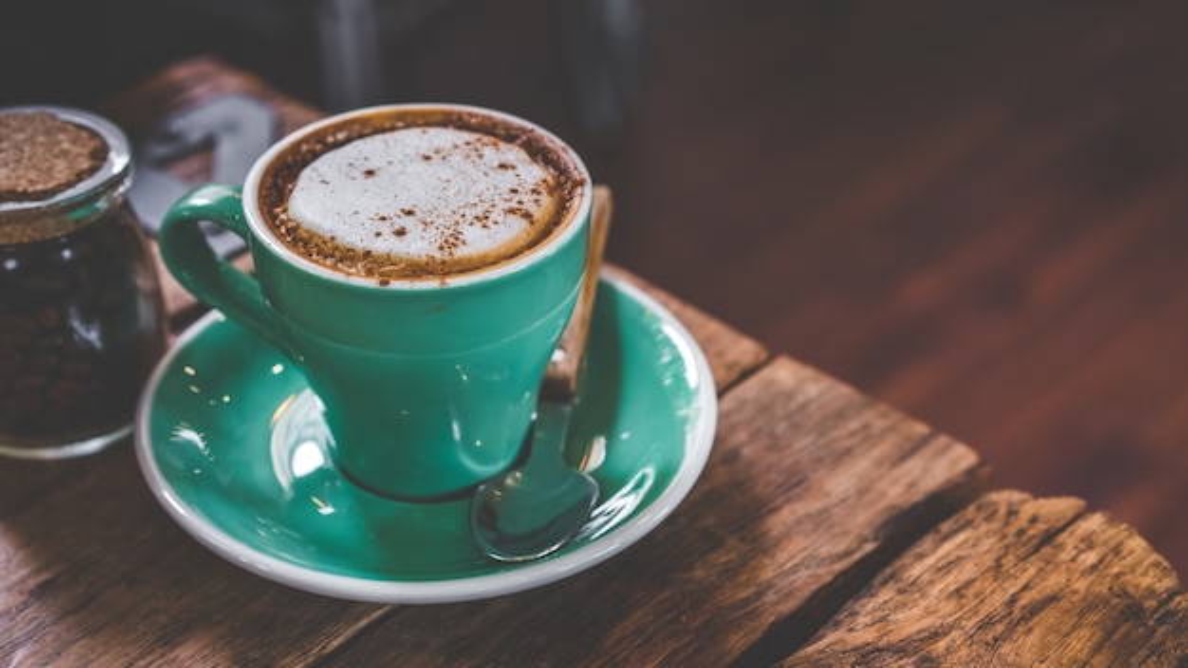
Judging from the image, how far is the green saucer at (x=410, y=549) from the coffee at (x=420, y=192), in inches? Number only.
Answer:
3.5
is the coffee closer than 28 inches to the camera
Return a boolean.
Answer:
True
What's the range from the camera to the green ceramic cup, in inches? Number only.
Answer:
17.0
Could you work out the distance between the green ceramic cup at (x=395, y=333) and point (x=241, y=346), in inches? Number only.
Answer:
3.6
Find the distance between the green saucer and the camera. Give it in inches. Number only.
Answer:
17.9
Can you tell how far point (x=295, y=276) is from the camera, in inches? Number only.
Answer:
17.0
